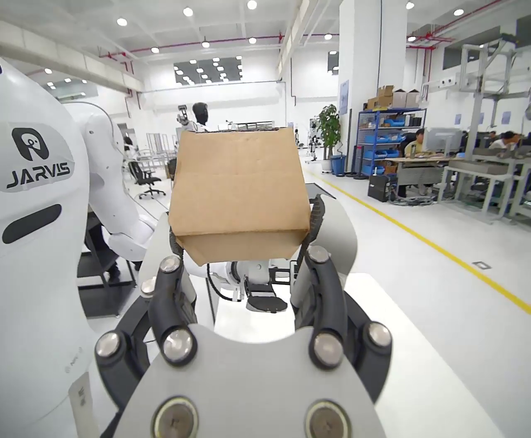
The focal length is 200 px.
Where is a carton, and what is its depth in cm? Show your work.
Position in the image: (238, 186)
Edge pixels: (170, 200), (307, 194)
Size in the image = sqrt((307 - 170)^2 + (200 - 194)^2) = 137 px
True size: about 7.6 cm
Distance = focal length * true size / size in the image = 200 * 7.6 / 137 = 11.1 cm
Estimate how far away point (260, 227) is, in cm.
10.5
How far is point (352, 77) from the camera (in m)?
4.214
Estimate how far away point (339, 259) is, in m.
0.089
